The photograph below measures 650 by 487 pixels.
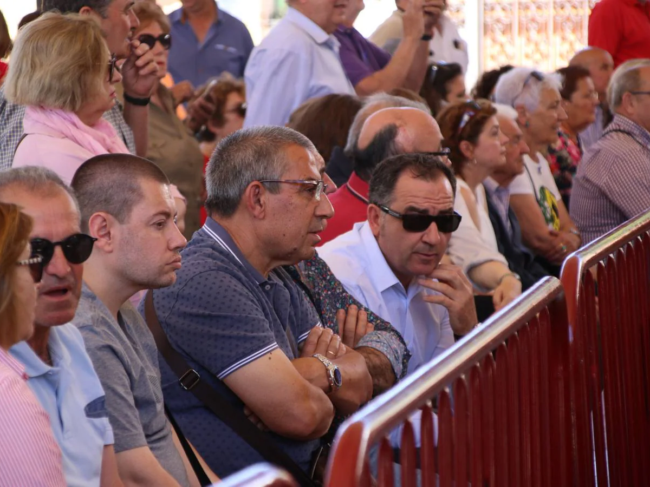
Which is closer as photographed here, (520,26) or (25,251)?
(25,251)

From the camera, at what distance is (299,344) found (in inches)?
260

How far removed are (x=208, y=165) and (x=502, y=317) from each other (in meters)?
1.82

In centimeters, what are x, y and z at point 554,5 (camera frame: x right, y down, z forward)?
(244, -254, 2236)

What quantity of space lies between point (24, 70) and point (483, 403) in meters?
2.84

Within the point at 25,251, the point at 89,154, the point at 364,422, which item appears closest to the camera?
the point at 364,422

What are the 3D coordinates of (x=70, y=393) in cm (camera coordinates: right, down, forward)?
(-55, 32, 452)

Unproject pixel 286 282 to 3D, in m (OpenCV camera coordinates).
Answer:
(-0.12, 0.13, 6.78)

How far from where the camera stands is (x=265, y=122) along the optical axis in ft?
34.8

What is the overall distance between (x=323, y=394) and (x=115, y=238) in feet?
2.73

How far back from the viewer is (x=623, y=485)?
710 centimetres

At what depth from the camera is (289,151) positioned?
647cm

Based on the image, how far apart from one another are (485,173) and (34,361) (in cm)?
653

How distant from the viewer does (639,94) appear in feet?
45.0

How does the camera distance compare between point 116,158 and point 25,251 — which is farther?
point 116,158

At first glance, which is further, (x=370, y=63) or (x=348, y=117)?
(x=370, y=63)

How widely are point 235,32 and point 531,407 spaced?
8.93 m

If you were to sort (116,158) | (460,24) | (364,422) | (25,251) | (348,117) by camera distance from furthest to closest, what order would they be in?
(460,24), (348,117), (116,158), (25,251), (364,422)

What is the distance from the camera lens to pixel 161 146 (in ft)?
34.2

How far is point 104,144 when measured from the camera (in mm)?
7394

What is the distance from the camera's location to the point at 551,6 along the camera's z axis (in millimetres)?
22327

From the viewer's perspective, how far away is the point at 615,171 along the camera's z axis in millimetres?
12573

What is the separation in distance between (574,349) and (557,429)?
1.52 ft
